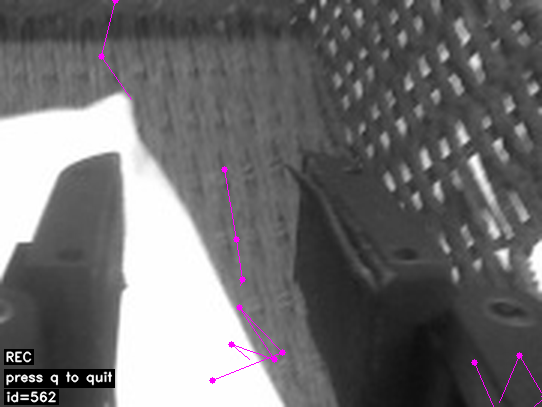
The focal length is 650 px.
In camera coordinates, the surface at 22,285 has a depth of seven centimetres.
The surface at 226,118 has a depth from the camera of twenty-eight centimetres.
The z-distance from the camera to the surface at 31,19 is twenty-six centimetres.
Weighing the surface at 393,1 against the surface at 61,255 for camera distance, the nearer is the surface at 61,255.
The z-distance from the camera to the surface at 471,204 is twenty-four centimetres.
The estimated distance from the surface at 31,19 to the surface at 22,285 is twenty-two centimetres.
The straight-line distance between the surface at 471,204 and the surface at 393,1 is nine centimetres.
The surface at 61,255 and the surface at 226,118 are twenty-one centimetres apart.
